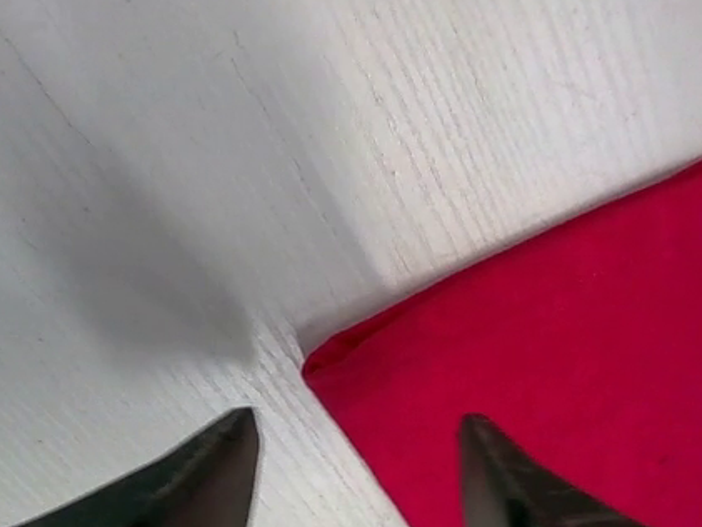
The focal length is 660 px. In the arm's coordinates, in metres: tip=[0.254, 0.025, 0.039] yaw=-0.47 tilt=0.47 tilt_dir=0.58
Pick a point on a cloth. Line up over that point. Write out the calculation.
Cloth: at (701, 349)
Where the gripper would land: (336, 373)
Error right in the picture: about 0.108 m
Error up in the picture: about -0.005 m (measured parallel to the ground, though from here the point appears above the landing spot)
Picture right, in the arm's axes = (cos(yaw), sin(yaw)) = (cos(-0.47), sin(-0.47)) = (0.892, -0.453)
Picture up, in the arm's axes = (-sin(yaw), cos(yaw)) = (0.453, 0.892)
Move = error right * picture right + error up * picture up = 0.108 * (0.892, -0.453) + (-0.005) * (0.453, 0.892) = (0.094, -0.053) m
Goal = tip + move = (0.254, 0.025) + (0.094, -0.053) = (0.348, -0.028) m
Length of the move = sqrt(0.094^2 + (-0.053)^2) = 0.108 m
Lined up before the move (within 0.02 m)? 0.108 >= 0.02, so no
